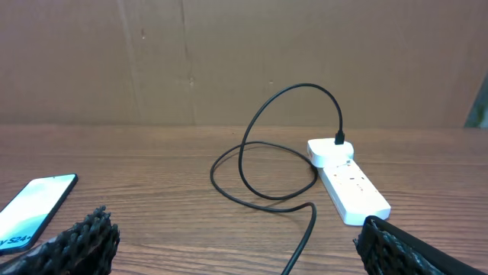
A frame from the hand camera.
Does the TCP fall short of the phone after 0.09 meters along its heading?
yes
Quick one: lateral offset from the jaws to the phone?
The side-to-side move that centers the gripper on the phone is 0.309 meters to the left.
